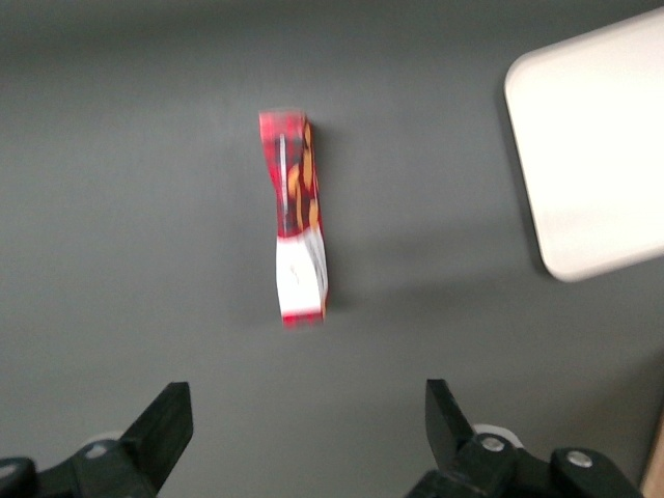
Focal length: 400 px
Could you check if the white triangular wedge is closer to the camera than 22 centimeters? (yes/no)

No white triangular wedge in view.

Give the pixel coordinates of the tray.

(x=591, y=155)

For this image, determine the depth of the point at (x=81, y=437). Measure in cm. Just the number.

54.7

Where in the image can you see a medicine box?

No medicine box in this image.

